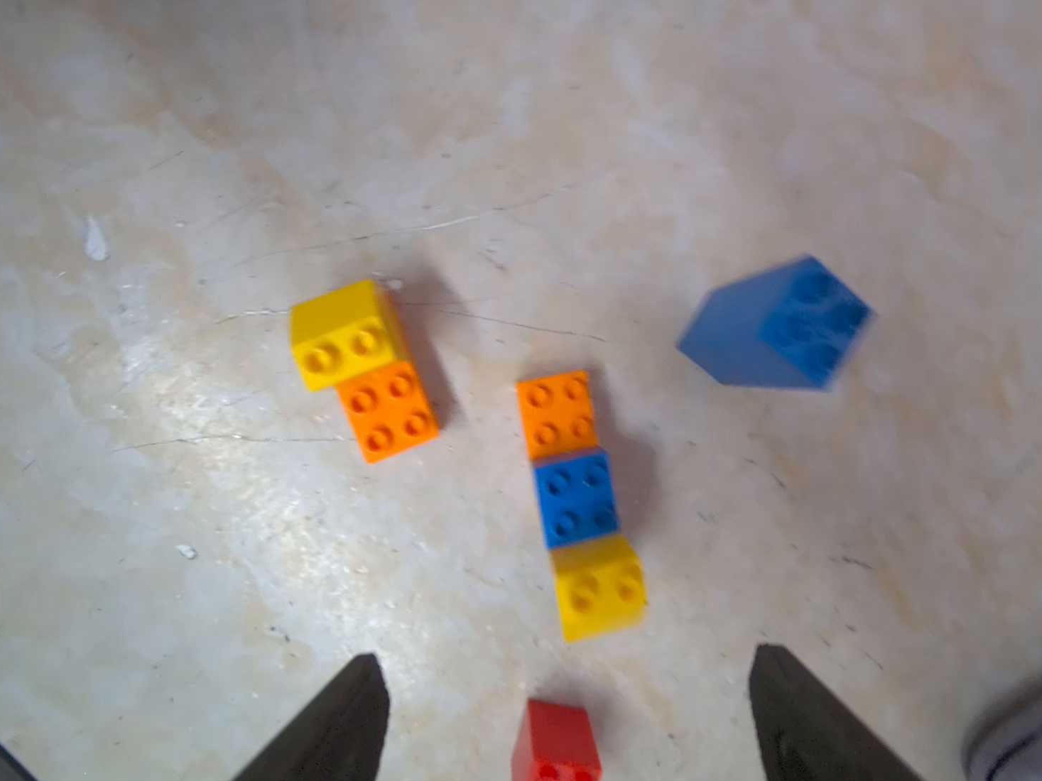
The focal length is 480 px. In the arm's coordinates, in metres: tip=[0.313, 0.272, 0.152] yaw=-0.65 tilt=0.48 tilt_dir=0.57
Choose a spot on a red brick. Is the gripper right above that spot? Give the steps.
Red brick: at (557, 772)
Where the gripper would land: (517, 523)
Offset right in the image ≈ 0.016 m
Offset up in the image ≈ -0.093 m
Image right, in the arm's axes = (cos(yaw), sin(yaw)) = (cos(-0.65), sin(-0.65)) = (0.796, -0.605)
Image up, in the arm's axes = (-sin(yaw), cos(yaw)) = (0.605, 0.796)
Move = offset right × image right + offset up × image up = 0.016 × (0.796, -0.605) + (-0.093) × (0.605, 0.796) = (-0.044, -0.084) m
New position = tip + move = (0.313, 0.272) + (-0.044, -0.084) = (0.269, 0.188) m
Distance to move = √((-0.044)² + (-0.084)²) = 0.095 m
Lined up (within 0.02 m)? 0.095 ≥ 0.02, so no
